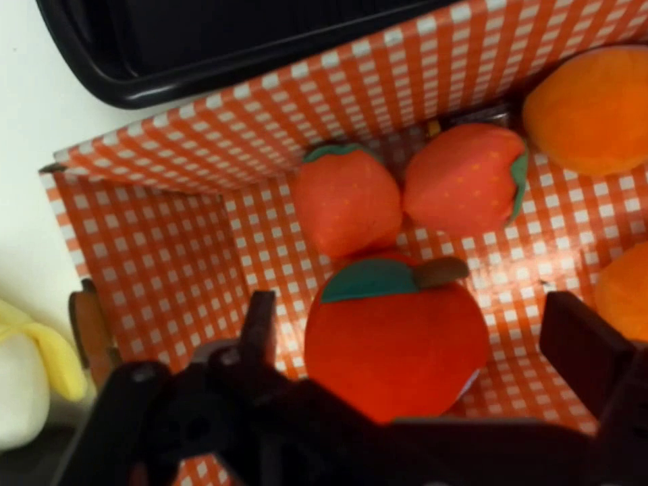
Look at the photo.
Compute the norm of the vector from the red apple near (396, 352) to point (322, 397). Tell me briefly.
Roughly 10.2 centimetres.
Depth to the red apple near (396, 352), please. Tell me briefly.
Estimated at 19.1 centimetres.
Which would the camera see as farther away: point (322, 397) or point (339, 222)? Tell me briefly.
Point (339, 222).
